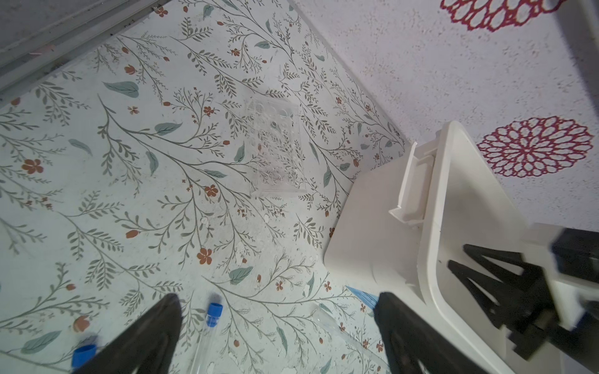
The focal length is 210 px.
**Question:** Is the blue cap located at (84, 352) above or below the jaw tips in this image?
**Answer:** In the image, the blue cap located at (84, 352) is below the jaw tips.

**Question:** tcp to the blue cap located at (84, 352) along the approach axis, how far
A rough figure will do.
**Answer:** Still 4 centimetres.

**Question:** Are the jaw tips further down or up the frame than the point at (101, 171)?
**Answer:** The jaw tips are further down in the frame.

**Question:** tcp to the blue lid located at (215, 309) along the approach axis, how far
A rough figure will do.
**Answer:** Still 9 centimetres.

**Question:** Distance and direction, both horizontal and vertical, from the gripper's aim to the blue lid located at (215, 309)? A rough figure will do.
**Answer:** That's 7 centimetres left and 13 centimetres down.

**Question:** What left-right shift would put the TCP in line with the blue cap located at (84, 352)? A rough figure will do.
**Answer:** Probably 17 centimetres left.

